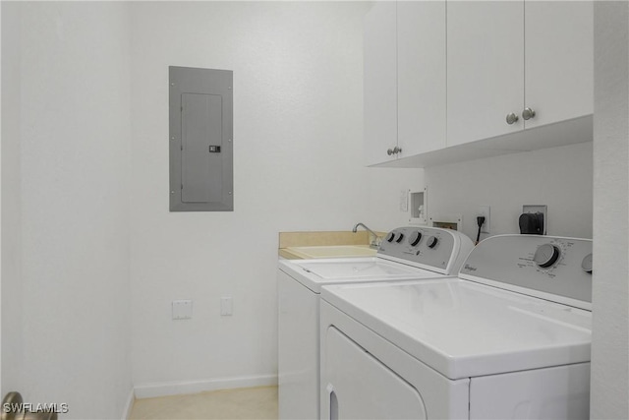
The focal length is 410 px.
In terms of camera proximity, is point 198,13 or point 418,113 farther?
point 198,13

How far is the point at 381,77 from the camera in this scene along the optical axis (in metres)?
1.90

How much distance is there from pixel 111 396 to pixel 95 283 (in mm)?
636

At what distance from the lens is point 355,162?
290cm

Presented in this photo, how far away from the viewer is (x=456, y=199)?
189cm

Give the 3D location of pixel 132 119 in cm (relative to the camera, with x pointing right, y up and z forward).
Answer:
(-111, 55, 247)

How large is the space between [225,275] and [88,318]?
124 centimetres

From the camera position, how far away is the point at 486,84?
1229 mm

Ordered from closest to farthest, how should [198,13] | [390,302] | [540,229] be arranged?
1. [390,302]
2. [540,229]
3. [198,13]

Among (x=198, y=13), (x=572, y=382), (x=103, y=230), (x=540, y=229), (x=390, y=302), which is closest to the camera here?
(x=572, y=382)

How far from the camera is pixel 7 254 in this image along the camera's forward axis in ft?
1.62

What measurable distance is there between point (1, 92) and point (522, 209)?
1.53 m

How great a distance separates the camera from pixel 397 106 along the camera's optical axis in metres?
1.75

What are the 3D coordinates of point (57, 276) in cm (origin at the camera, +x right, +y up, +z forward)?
(-67, -17, 106)

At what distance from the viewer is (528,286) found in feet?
3.64

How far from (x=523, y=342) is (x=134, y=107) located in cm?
244

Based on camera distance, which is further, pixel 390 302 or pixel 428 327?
pixel 390 302

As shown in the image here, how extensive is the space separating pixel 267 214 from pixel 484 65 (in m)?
1.76

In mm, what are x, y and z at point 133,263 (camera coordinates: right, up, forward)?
(-1111, -325, 2490)

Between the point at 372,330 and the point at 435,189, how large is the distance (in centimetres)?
131

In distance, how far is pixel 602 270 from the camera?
61cm

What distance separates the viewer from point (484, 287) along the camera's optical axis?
4.05ft

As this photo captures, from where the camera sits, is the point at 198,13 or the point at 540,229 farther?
the point at 198,13
